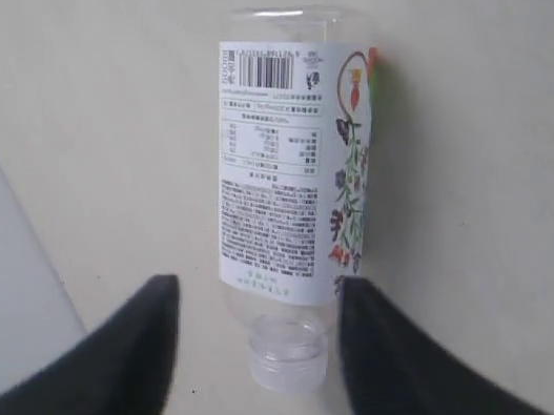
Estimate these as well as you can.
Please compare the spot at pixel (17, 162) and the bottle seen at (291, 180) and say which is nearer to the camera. The bottle seen at (291, 180)
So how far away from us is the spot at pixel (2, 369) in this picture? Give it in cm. 37.4 cm
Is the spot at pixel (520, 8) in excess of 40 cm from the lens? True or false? False
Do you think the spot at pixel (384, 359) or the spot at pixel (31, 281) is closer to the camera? The spot at pixel (384, 359)
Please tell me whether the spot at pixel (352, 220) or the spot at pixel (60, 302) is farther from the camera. The spot at pixel (60, 302)
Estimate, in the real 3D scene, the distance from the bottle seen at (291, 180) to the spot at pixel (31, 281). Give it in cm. 27.7 cm
